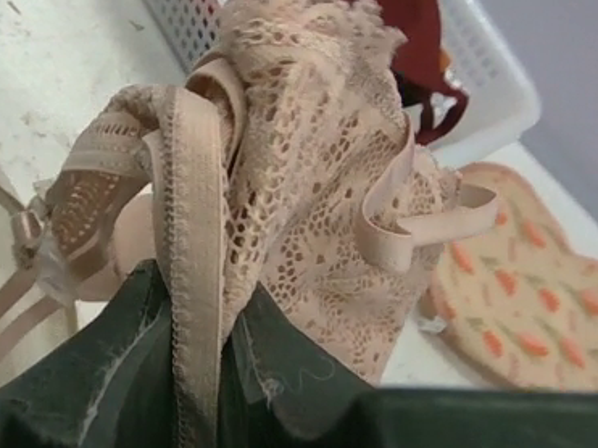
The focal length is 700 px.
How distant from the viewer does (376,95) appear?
13.9 centimetres

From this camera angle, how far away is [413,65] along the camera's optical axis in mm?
505

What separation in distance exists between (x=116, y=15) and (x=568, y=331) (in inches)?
17.11

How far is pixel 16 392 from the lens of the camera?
7.6 centimetres

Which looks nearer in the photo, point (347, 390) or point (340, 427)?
point (340, 427)

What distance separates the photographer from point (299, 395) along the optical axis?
0.078 m

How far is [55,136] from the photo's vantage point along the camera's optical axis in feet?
1.381

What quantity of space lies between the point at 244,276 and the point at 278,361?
0.075 feet

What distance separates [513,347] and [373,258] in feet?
1.394

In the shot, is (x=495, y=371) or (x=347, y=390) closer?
(x=347, y=390)

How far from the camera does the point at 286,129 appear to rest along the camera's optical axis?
113 millimetres

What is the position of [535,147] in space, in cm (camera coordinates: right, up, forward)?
(24.0, 8.0, 75.3)

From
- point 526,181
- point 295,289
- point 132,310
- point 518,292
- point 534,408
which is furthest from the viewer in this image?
point 526,181

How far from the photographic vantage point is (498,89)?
0.579 m

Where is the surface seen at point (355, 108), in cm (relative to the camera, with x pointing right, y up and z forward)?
(1.0, 2.2, 13.4)

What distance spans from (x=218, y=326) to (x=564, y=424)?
7.1 cm

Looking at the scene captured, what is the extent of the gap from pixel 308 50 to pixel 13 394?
7.3cm

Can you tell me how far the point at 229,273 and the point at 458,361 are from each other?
0.465 m

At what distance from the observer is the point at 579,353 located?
0.595 m

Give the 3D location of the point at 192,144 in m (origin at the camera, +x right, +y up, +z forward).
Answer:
(-0.016, 0.012, 0.103)

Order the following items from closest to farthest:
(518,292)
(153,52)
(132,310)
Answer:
1. (132,310)
2. (153,52)
3. (518,292)

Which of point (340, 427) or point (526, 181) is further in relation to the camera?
point (526, 181)

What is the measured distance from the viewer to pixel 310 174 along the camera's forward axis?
0.127m
